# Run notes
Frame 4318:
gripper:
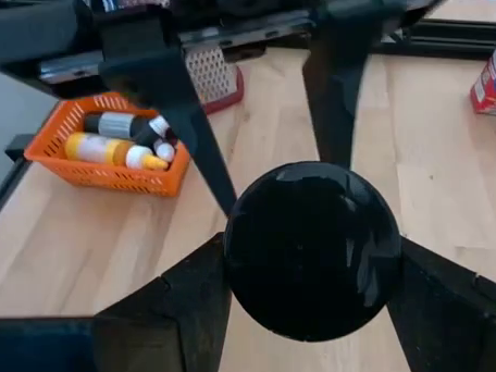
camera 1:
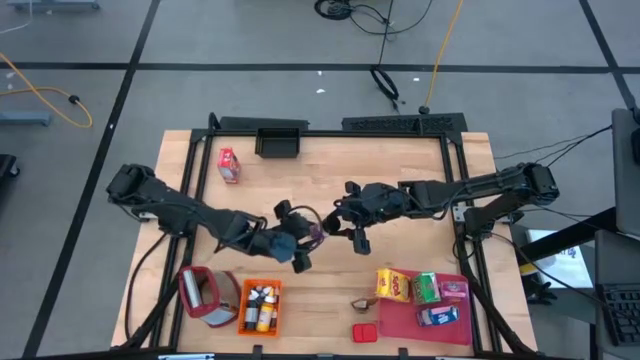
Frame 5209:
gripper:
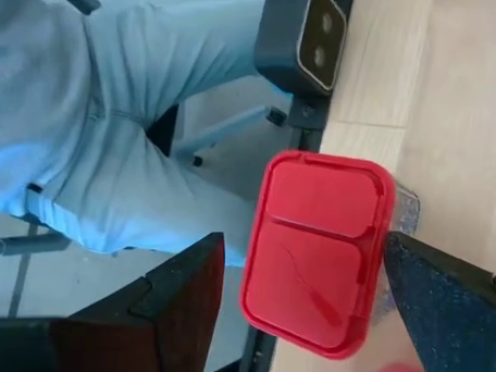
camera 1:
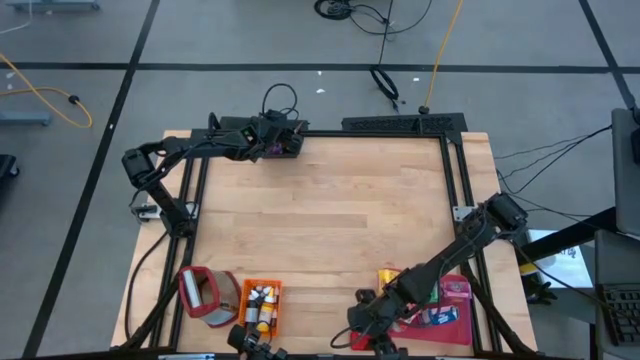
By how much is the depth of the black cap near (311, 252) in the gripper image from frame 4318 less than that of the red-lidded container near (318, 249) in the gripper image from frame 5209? 0.026 metres
